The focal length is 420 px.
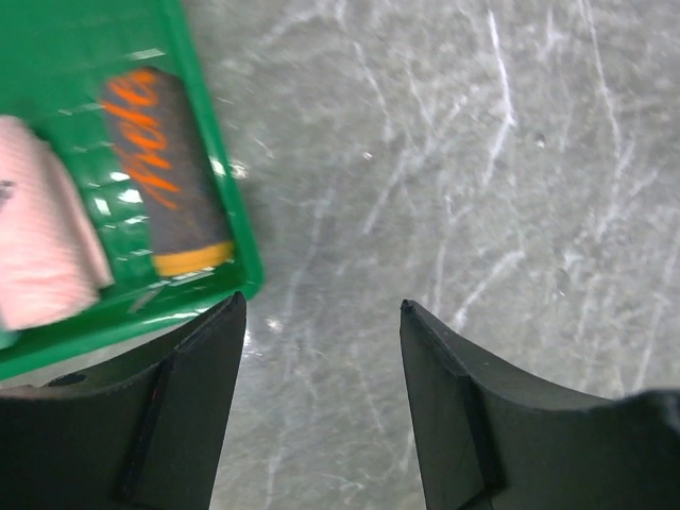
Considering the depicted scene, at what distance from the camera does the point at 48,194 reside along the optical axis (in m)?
0.267

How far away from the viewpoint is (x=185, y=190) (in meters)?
0.274

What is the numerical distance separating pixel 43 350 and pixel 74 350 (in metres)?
0.018

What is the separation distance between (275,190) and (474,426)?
297 millimetres

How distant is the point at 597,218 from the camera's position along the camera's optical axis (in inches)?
17.04

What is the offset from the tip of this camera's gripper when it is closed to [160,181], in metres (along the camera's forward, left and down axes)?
(0.121, 0.110, -0.068)

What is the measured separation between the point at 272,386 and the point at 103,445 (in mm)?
321

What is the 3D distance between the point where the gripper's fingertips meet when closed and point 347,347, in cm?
24.3

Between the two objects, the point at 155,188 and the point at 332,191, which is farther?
the point at 332,191

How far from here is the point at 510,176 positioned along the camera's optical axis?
1.309 feet

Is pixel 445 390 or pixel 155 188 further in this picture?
pixel 155 188

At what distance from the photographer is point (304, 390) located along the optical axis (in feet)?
1.241

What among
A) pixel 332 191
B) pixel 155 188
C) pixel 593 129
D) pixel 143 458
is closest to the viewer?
pixel 143 458

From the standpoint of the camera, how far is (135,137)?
0.264 metres

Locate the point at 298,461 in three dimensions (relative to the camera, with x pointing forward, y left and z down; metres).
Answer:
(0.388, 0.038, 0.191)

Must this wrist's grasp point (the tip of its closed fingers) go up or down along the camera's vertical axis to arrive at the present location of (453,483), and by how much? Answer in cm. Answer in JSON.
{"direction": "down", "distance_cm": 2.8}

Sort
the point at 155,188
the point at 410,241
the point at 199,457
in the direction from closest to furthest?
the point at 199,457
the point at 155,188
the point at 410,241

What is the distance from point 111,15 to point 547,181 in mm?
400

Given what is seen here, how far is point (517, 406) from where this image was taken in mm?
56

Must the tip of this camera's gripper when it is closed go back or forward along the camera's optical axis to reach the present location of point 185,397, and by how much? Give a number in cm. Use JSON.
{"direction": "back", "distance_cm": 5.6}

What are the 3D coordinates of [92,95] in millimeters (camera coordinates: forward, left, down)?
(298, 178, -118)

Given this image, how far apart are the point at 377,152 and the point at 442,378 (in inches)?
11.65

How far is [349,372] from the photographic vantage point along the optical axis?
15.23 inches

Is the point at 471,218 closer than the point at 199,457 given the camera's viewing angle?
No

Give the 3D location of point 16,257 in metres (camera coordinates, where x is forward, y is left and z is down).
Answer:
(0.257, 0.201, 0.000)

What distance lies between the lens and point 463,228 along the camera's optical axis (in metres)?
0.394

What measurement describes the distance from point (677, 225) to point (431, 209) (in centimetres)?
30.6
